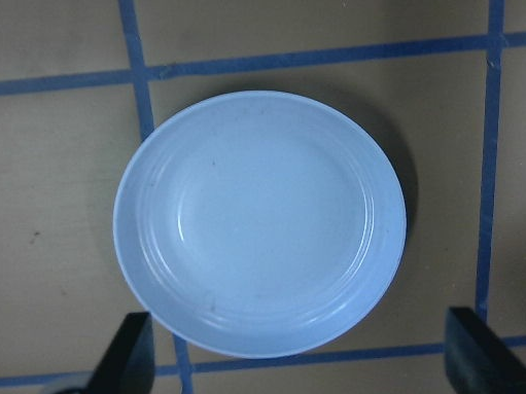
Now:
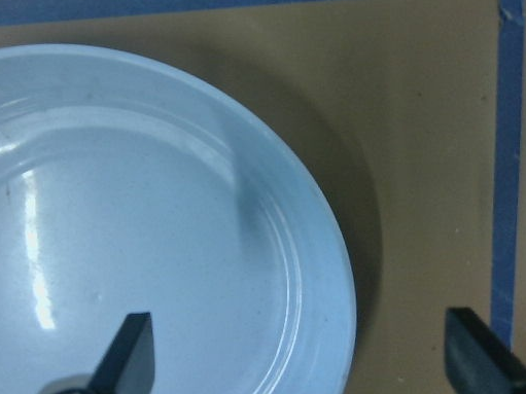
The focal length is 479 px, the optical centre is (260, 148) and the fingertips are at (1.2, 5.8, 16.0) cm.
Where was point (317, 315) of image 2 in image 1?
[382, 229]
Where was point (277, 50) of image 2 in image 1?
[364, 85]
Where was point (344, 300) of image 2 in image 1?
[398, 220]
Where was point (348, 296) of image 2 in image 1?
[401, 217]
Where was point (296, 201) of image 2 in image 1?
[374, 167]
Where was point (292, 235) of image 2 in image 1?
[370, 185]
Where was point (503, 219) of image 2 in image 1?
[487, 175]
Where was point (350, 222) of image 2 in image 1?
[403, 179]
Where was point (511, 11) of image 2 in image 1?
[493, 62]
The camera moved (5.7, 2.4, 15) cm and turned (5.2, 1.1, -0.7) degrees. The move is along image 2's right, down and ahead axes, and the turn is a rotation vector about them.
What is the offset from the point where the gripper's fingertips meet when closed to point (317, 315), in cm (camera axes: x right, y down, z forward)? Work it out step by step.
In image 1: (382, 229)
Lens distortion: small
With the camera's turn undone = (382, 229) rotated by (-5.2, -1.1, 0.7) degrees = (373, 276)
Disparity in x = 373 - 317 = 56 px
Pixels from centre = 373 - 260 = 113 px
Depth = (focal length · move right - pixels from centre · move ahead) / disparity = (479 · 5.7 - 113 · 15) / 56 = (2730.3 - 1695) / 56 = 1035.3 / 56 = 18.5 cm
Right of the camera = (x - centre x) · depth / focal length = (317 - 260) · 18.5 / 479 = 2.2 cm
Down from the camera = (y - centre y) · depth / focal length = (315 - 148) · 18.5 / 479 = 6.4 cm
Offset = (right, down, depth) - fingertips = (2.2, 6.4, 18.5) - (1.2, 5.8, 16.0) = (1.0, 0.6, 2.5) cm
Between the fingers? no
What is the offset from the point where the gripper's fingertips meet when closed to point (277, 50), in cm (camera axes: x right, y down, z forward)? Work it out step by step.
In image 1: (364, 85)
Lens distortion: small
With the camera's turn undone = (364, 85) rotated by (-5.2, -1.1, 0.7) degrees = (354, 130)
Disparity in y = 130 - 50 = 80 px
Pixels from centre = 130 - 148 = -18 px
Depth = (focal length · move down - pixels from centre · move ahead) / disparity = (479 · 2.4 - (-18) · 15) / 80 = (1149.6 - (-270)) / 80 = 1419.6 / 80 = 17.7 cm
Right of the camera = (x - centre x) · depth / focal length = (277 - 260) · 17.7 / 479 = 0.6 cm
Down from the camera = (y - centre y) · depth / focal length = (50 - 148) · 17.7 / 479 = -3.6 cm
Offset = (right, down, depth) - fingertips = (0.6, -3.6, 17.7) - (1.2, 5.8, 16.0) = (-0.6, -9.4, 1.7) cm
Between the fingers? no
